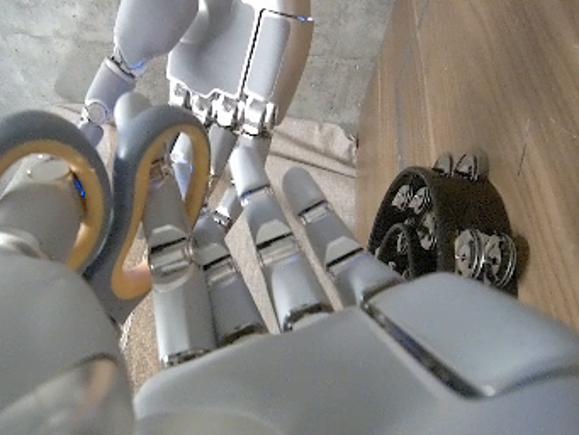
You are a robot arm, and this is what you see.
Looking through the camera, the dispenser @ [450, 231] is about 31 cm away.
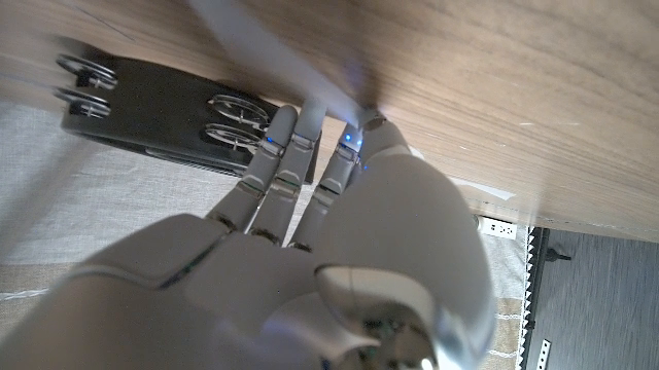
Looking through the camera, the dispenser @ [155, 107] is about 15 cm away.
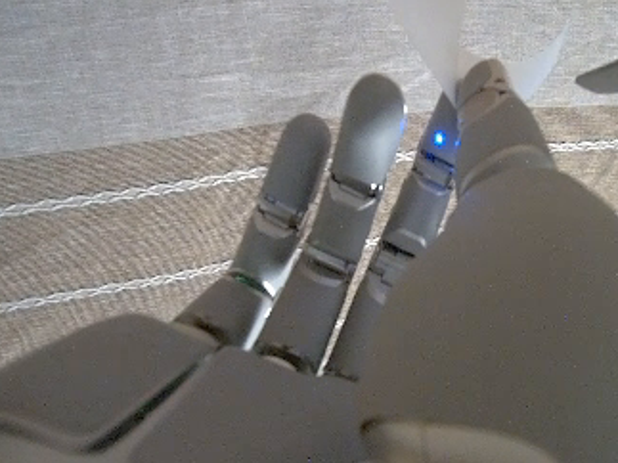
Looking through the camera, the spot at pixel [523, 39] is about 57 cm away.
